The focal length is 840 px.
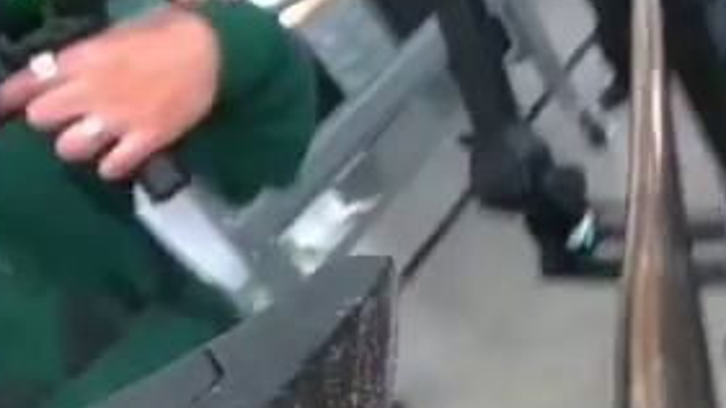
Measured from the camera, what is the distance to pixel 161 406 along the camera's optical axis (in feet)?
0.228

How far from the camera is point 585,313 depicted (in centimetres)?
215.6

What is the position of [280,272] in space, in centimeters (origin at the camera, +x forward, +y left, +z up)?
(207.4, 18.0, -15.6)

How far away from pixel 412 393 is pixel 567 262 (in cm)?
155.9

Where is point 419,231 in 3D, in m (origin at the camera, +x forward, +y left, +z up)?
(3.036, -0.214, -0.094)

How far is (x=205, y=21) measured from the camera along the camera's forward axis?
0.592 metres

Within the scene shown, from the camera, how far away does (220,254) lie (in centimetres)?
195.8

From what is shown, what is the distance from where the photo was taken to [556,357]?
2095 millimetres

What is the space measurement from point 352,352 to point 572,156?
283.7 centimetres

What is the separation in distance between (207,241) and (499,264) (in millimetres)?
978

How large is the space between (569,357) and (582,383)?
103 millimetres

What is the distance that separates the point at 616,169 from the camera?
2.597 meters

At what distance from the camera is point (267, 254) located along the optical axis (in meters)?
2.021

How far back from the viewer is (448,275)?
2.694 meters

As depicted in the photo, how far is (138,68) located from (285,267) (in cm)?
152.4

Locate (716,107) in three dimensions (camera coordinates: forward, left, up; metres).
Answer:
(0.575, -0.257, 0.069)

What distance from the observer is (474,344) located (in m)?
2.342
